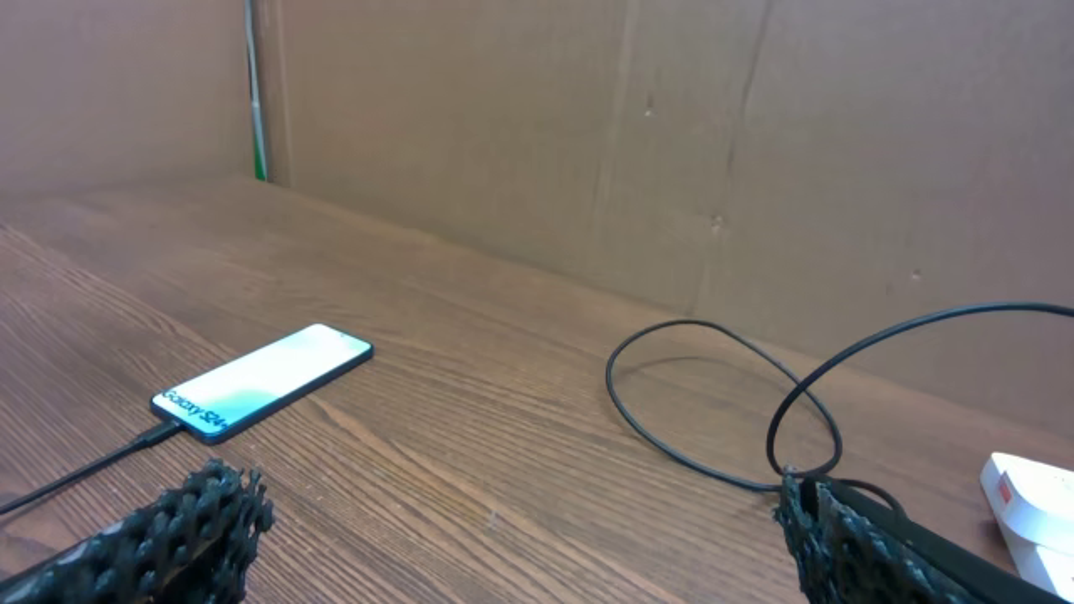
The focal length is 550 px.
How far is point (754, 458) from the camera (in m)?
0.413
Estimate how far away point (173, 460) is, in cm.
34.9
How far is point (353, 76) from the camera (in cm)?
86.3
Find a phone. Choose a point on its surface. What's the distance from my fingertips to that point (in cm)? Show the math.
Where the fingertips would meet: at (531, 499), depth: about 9.5 cm
Phone: at (229, 396), depth: about 40.1 cm
Ahead = object depth - fingertip depth = 40.1 - 9.5 = 30.6 cm
Right of the fingertips: about -22.4 cm
Down from the fingertips: about 3.7 cm
Straight-line distance = sqrt(ahead^2 + right^2 + down^2) = sqrt(30.6^2 + (-22.4)^2 + 3.7^2) = 38.1 cm
